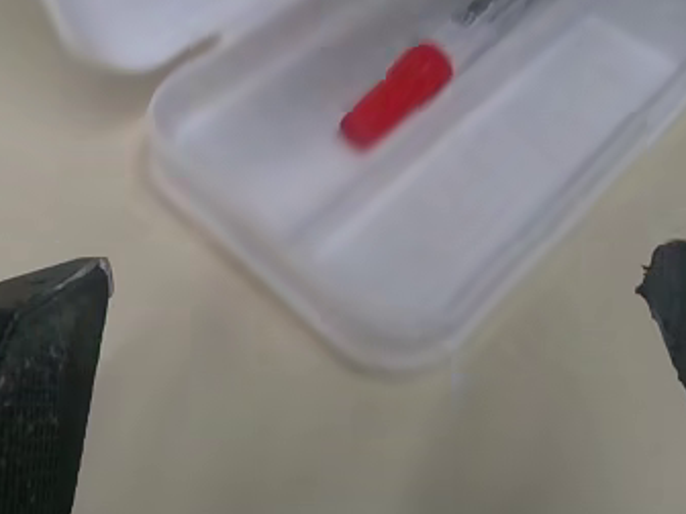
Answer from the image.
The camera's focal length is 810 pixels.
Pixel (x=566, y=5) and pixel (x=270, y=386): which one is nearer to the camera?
pixel (x=270, y=386)
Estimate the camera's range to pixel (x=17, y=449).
roughly 72 millimeters
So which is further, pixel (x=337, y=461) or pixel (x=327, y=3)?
pixel (x=327, y=3)
